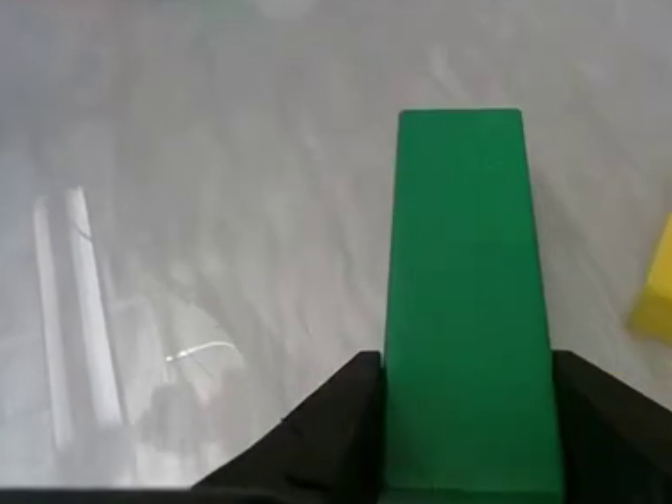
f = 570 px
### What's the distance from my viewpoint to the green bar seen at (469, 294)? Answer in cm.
10.2

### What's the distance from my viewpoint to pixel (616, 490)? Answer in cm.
6.8

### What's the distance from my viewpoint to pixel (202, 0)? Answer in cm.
21.3

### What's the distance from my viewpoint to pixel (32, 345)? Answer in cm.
13.0

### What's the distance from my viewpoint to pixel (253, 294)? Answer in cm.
13.3

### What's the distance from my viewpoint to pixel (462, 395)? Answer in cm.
9.0

